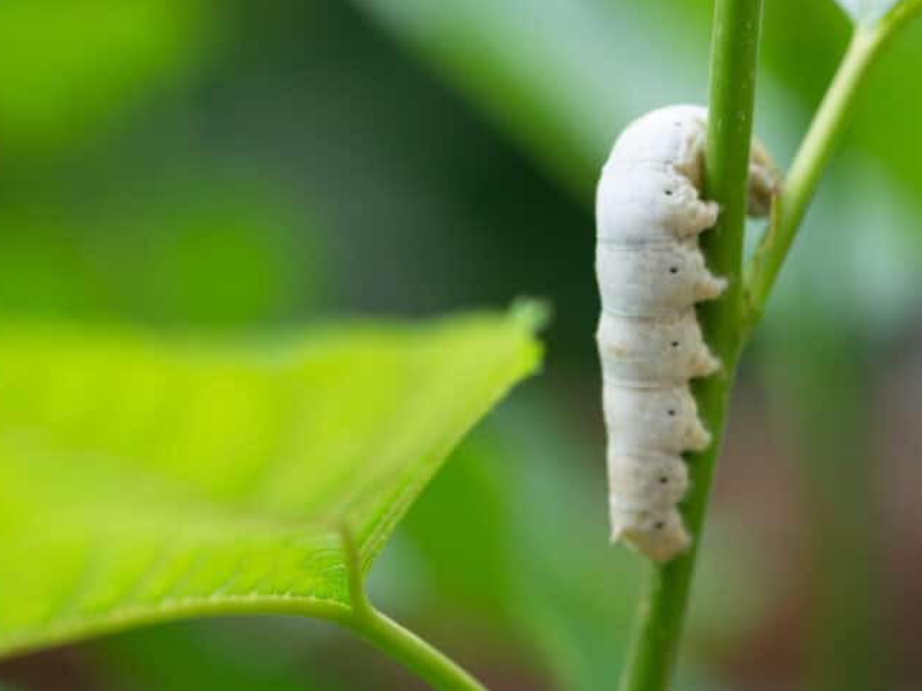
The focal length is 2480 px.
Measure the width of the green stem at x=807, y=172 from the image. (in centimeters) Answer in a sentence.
The width of the green stem at x=807, y=172 is 0.3 centimeters.

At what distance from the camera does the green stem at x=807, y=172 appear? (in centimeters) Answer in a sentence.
Looking through the camera, the green stem at x=807, y=172 is about 28.0 centimeters away.

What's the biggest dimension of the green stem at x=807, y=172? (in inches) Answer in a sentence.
Measured along its longest side, the green stem at x=807, y=172 is about 1.4 inches.

